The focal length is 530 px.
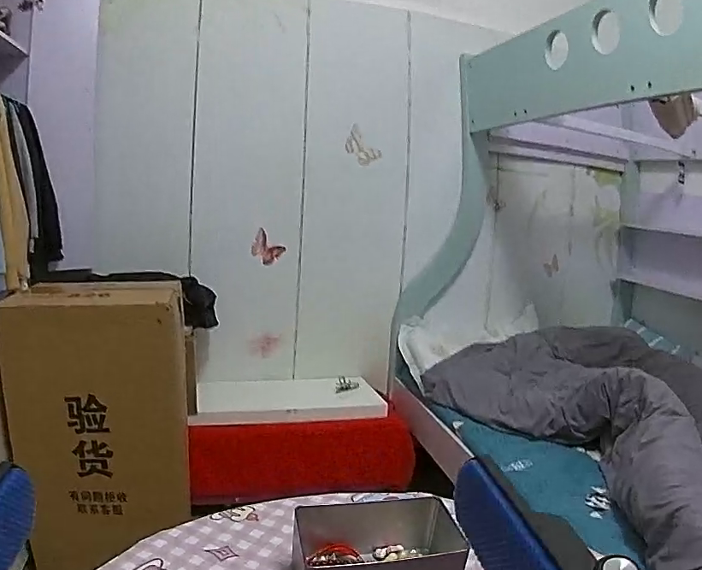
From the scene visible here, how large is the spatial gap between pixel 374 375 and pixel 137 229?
1063 millimetres

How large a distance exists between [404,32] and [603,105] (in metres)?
0.957

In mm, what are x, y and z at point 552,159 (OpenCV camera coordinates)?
(890, -540, 2135)

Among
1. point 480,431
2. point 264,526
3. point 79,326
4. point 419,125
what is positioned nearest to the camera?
point 264,526

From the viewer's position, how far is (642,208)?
7.137ft

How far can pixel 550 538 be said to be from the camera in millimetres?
81

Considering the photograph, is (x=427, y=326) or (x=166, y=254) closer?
(x=166, y=254)

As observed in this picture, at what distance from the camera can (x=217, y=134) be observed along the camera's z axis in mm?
1781

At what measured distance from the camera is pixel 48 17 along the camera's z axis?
4.777 ft

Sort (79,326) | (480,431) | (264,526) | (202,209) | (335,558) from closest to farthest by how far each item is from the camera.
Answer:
1. (335,558)
2. (264,526)
3. (79,326)
4. (480,431)
5. (202,209)

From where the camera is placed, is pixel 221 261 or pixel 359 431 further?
pixel 221 261

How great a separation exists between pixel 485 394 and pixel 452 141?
3.244 ft

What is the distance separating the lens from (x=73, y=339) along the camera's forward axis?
3.510ft

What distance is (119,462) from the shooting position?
1.147 m

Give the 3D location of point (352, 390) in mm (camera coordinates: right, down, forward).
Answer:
(11, 377, 1892)

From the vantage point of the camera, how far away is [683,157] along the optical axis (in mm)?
1901

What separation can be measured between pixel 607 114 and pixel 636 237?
1.856ft

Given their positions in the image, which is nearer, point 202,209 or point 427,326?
point 202,209

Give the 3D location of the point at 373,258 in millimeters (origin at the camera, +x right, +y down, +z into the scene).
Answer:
(85, -101, 2002)

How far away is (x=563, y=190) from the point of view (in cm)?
218.0

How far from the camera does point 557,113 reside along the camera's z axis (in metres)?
1.436

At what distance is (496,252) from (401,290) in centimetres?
44.3

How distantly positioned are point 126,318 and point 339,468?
36.44 inches
